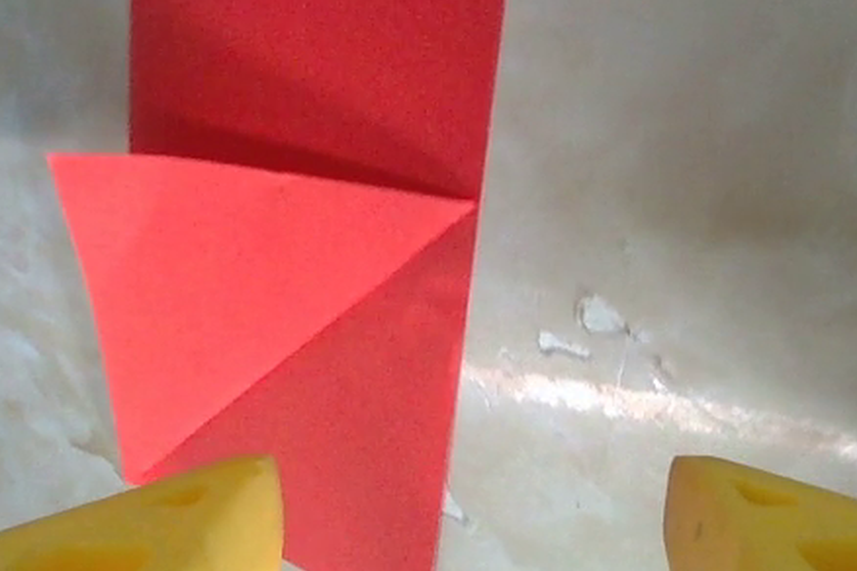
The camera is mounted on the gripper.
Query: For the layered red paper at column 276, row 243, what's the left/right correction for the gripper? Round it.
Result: Left by 4 cm.
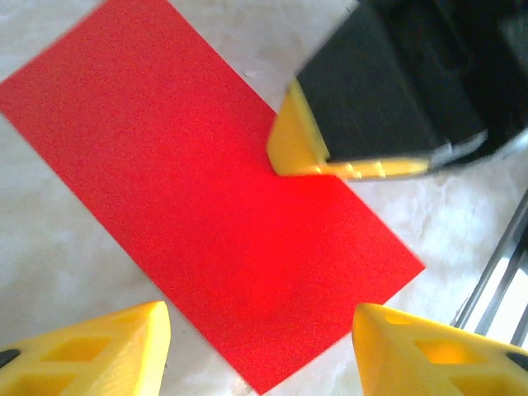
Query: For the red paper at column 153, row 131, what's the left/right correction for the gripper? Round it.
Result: Left by 6 cm.
